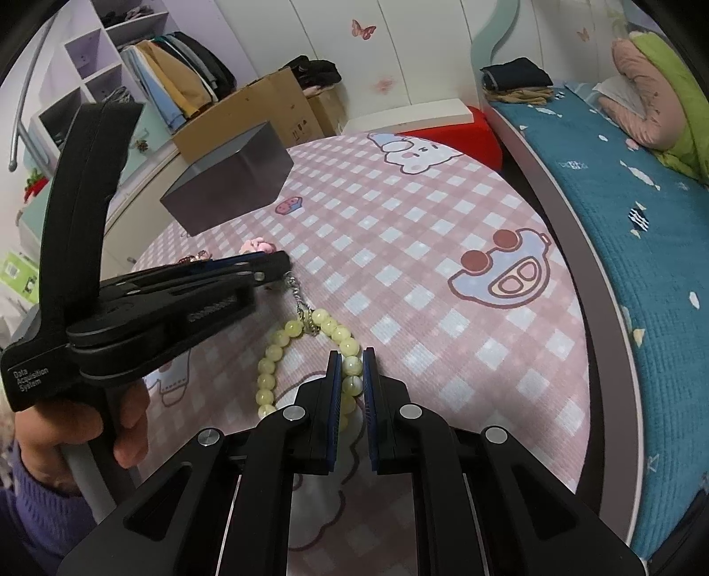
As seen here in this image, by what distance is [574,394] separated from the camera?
82mm

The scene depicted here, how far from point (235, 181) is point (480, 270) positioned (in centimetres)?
23.8

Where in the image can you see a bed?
(643, 199)

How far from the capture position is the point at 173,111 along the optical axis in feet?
2.570

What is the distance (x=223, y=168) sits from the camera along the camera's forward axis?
0.756 ft

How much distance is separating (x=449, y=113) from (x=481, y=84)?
12.59 inches

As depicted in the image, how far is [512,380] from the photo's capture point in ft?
0.322

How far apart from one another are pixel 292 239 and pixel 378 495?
186 millimetres

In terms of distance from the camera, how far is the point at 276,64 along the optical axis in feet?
3.436

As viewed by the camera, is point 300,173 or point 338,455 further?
point 300,173

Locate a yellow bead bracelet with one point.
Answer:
(270, 368)

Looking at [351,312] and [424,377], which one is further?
[351,312]

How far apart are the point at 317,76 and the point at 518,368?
4.435ft

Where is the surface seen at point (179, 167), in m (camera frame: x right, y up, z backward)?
(-0.683, 0.512, -0.859)

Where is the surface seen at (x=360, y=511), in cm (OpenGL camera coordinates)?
(0.5, -9.0, -8.8)

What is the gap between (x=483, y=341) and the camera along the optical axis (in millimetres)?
114

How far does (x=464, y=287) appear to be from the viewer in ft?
0.439

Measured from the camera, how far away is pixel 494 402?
3.81 inches

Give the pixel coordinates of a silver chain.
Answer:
[301,301]

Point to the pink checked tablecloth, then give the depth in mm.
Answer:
(419, 266), 153 mm

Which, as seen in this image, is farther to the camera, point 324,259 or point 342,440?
point 324,259
